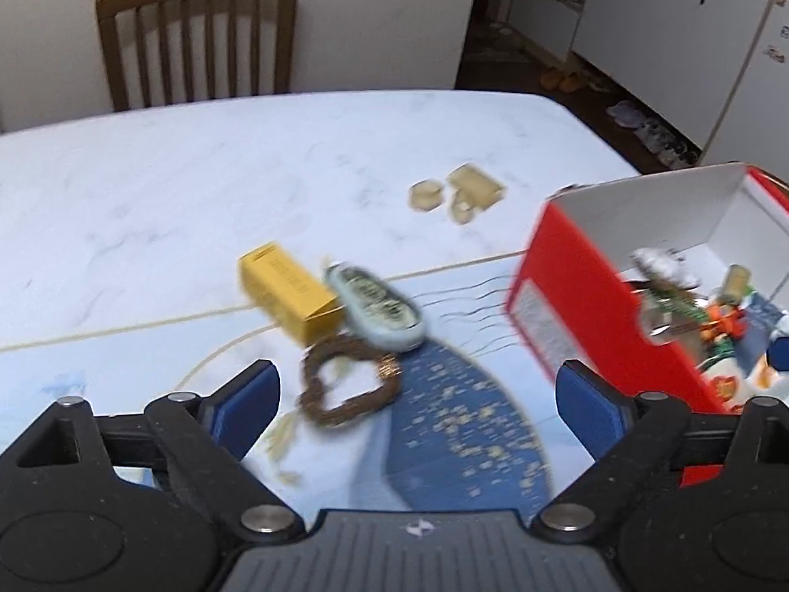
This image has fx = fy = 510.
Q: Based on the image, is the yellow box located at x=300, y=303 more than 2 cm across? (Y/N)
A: Y
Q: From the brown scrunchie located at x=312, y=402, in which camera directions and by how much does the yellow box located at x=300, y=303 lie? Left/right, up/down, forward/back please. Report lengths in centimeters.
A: left 1.4 cm / up 5.5 cm / forward 3.7 cm
